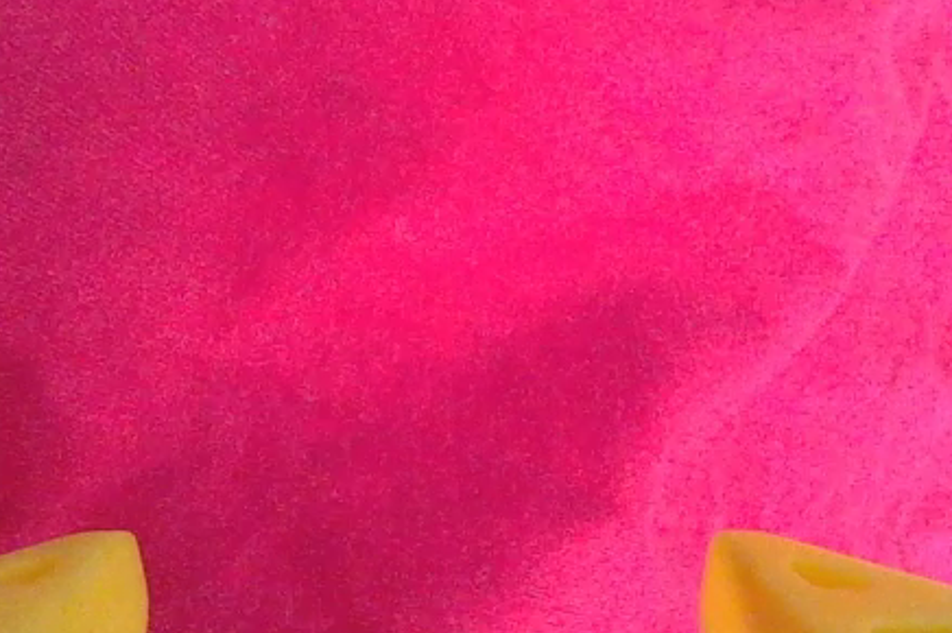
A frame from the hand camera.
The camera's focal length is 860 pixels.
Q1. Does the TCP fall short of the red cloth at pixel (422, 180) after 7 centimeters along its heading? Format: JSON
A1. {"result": false}

